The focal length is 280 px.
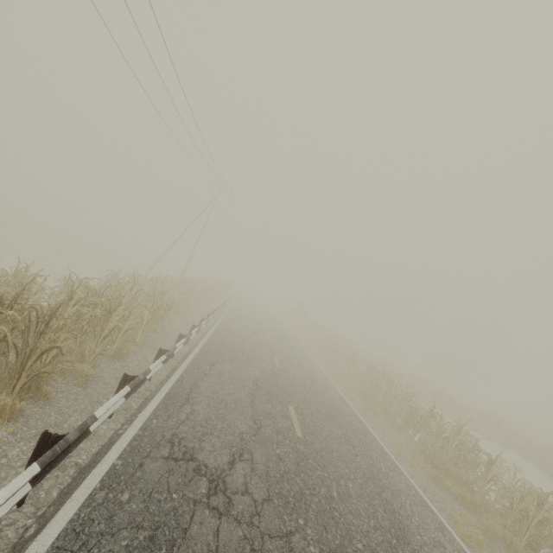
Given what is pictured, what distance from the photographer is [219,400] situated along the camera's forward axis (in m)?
7.31

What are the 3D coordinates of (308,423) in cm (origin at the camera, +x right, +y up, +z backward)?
(93, -436, -819)

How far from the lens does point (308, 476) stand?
5.64 m

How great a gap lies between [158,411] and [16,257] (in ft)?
54.2

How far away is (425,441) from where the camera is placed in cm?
1093

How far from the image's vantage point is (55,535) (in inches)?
115

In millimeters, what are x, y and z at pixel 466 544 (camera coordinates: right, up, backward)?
(4271, -6042, -6227)

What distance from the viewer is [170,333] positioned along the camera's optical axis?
11.8m

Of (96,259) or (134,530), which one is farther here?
(96,259)

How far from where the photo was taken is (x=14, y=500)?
8.34 feet

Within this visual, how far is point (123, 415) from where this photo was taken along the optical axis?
5.41m

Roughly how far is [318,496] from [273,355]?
969 centimetres

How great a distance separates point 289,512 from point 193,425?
95.5 inches

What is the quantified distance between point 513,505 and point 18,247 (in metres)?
27.4

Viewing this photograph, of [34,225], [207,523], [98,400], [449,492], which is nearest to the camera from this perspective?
[207,523]

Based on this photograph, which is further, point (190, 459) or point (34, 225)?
point (34, 225)

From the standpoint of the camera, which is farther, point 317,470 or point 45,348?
point 317,470

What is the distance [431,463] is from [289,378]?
602 cm

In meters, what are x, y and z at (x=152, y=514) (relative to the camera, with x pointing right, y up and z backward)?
(-1.59, -3.05, -3.54)

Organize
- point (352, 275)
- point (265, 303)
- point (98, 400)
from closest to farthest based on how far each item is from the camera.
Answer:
1. point (98, 400)
2. point (265, 303)
3. point (352, 275)

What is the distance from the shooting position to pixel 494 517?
25.7ft
